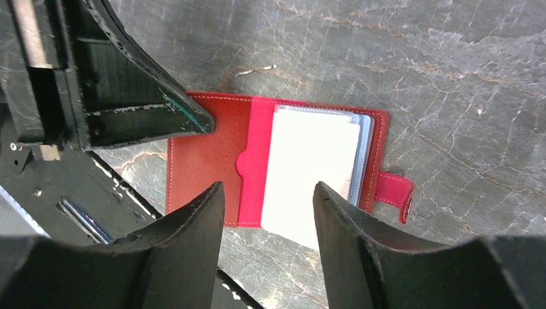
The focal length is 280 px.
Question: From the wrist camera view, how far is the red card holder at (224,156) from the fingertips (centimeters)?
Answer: approx 7.6 cm

